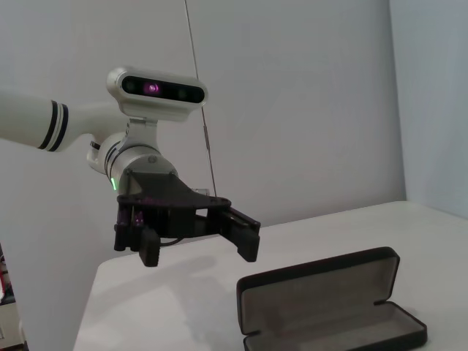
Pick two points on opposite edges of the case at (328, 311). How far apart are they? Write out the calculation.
Real size ≈ 14.7 cm
Edges: (241, 330), (386, 300)
Apparent size = √((386 - 241)² + (330 - 300)²) = 148 px
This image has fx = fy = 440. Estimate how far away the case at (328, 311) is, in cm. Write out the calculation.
Distance = focal length × real size / apparent size = 440 × 14.7 / 148 = 43.7 cm
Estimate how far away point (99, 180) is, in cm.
72.6
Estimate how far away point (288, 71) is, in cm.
75.7
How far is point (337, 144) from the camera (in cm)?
80.3
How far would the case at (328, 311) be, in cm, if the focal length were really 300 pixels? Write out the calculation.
Distance = focal length × real size / apparent size = 300 × 14.7 / 148 = 29.8 cm
